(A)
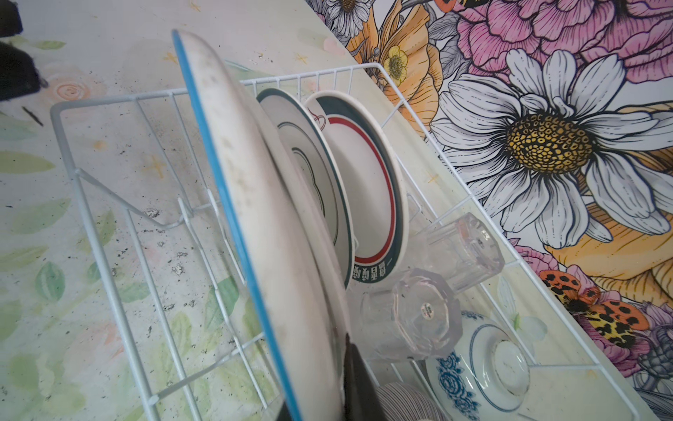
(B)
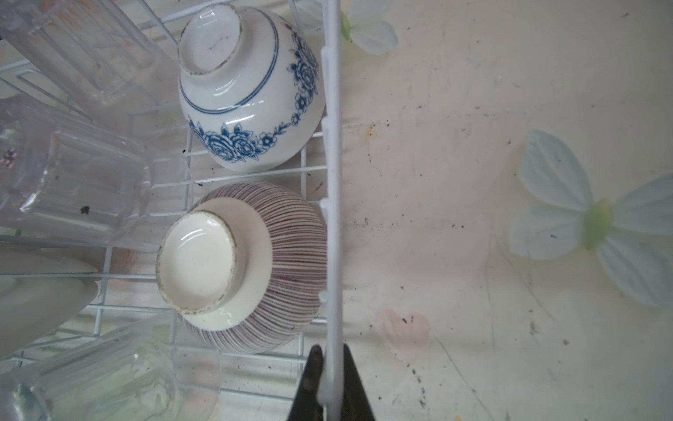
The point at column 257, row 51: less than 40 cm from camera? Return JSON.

{"estimate": true}

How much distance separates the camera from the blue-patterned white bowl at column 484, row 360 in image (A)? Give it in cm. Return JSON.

{"estimate_cm": 23.7}

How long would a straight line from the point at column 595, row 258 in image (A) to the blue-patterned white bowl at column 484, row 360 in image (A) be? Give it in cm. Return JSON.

{"estimate_cm": 30.2}

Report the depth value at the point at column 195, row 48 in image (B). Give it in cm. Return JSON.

{"estimate_cm": 14.4}

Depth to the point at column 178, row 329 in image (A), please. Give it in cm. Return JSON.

{"estimate_cm": 23.3}

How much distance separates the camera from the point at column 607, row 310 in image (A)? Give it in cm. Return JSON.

{"estimate_cm": 38.7}

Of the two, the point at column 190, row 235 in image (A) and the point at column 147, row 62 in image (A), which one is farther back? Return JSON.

{"estimate": "point at column 147, row 62 in image (A)"}

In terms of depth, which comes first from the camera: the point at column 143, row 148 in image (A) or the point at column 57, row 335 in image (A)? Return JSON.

{"estimate": "point at column 57, row 335 in image (A)"}

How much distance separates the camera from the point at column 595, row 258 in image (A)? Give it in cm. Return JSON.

{"estimate_cm": 36.9}

